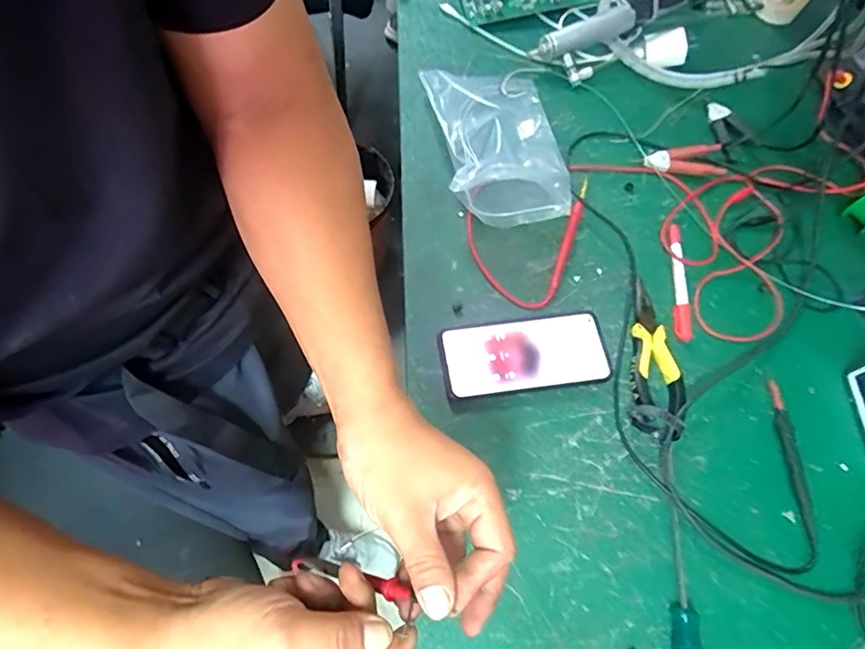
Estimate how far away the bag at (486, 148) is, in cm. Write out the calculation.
Opposite edges: (473, 75), (514, 227)
Physical size: about 17.6 cm
Size in pixels = sqrt((514 - 473)^2 + (227 - 75)^2) = 157 px
Focal length: about 530 px
Depth = focal length * physical size / size in pixels = 530 * 17.6 / 157 = 59.4 cm
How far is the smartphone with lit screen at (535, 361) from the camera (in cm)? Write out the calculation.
Opposite edges: (442, 366), (604, 345)
Physical size: about 16.2 cm
Size in pixels = sqrt((604 - 442)^2 + (366 - 345)^2) = 163 px
Depth = focal length * physical size / size in pixels = 530 * 16.2 / 163 = 52.7 cm
